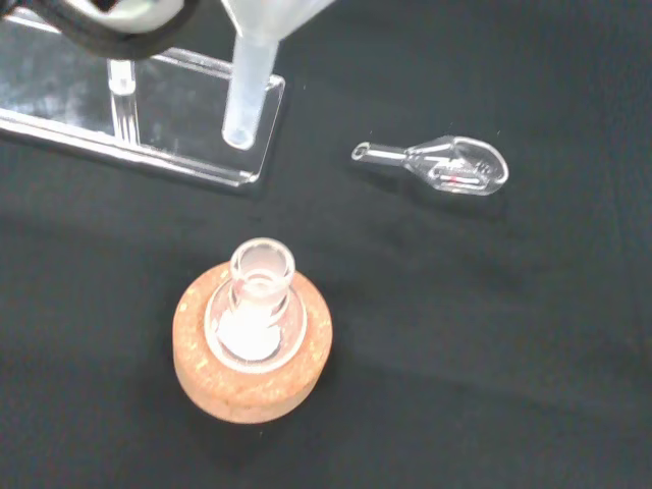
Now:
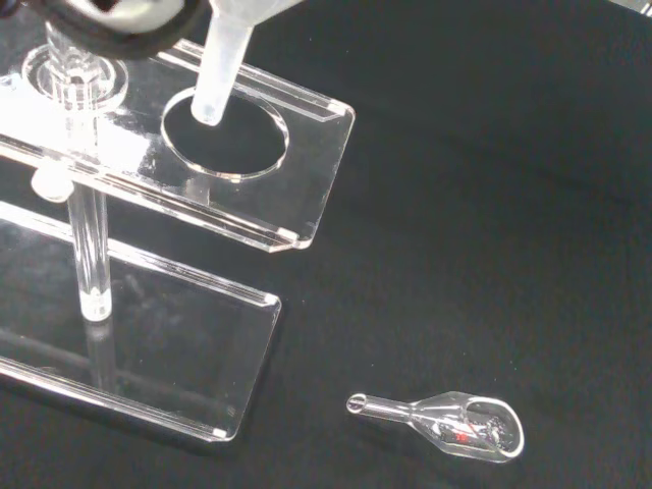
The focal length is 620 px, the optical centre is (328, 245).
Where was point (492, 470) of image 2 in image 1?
[480, 202]
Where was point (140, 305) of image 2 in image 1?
[159, 84]
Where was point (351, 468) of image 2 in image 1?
[360, 202]
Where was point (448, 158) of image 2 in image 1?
out of view
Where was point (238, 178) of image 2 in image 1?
out of view
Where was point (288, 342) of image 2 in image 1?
[295, 113]
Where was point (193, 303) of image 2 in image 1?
[206, 83]
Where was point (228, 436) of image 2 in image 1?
[251, 179]
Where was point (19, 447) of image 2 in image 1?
[72, 185]
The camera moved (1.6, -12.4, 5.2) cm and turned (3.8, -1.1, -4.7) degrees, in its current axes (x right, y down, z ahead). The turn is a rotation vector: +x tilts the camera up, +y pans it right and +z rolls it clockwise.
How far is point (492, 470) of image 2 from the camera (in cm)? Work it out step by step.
Match in image 1: (480, 202)
Lens distortion: small
Corrected for the turn = (480, 202) rotated by (-3.8, 1.1, 4.7) degrees = (494, 256)
Parallax in y = 256 - 470 = -214 px
Pixels from centre = 256 - 245 = 11 px
Depth = (focal length * move down - pixels from centre * move ahead) / parallax = (620 * (-12.4) - 11 * 5.2) / (-214) = (-7688 - 57.2) / (-214) = -7745.2 / (-214) = 36.2 cm
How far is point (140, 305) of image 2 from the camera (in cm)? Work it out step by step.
Match in image 1: (159, 84)
Lens distortion: small
Corrected for the turn = (159, 84) rotated by (-3.8, 1.1, 4.7) degrees = (186, 115)
Parallax in y = 115 - 305 = -190 px
Pixels from centre = 115 - 245 = -130 px
Depth = (focal length * move down - pixels from centre * move ahead) / parallax = (620 * (-12.4) - (-130) * 5.2) / (-190) = (-7688 - (-676)) / (-190) = -7012 / (-190) = 36.9 cm
